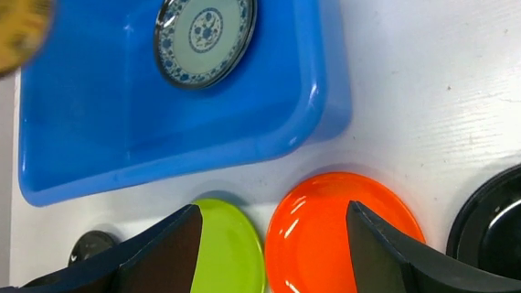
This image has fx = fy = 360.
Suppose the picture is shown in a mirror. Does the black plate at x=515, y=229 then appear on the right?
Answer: No.
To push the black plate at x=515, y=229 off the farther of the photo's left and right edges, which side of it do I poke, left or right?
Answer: Right.
